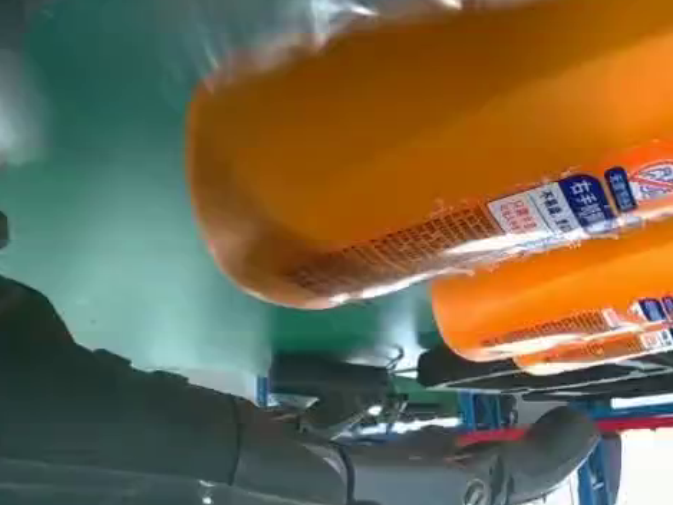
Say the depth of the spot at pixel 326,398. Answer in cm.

68.0 cm

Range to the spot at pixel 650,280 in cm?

25.2 cm

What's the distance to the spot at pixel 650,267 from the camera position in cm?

25.0 cm

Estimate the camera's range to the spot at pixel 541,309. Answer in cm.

28.1 cm

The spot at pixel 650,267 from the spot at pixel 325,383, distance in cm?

47.3 cm

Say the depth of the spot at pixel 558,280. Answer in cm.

27.1 cm

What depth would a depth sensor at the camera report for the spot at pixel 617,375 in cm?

69.7 cm

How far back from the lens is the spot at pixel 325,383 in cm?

67.8 cm

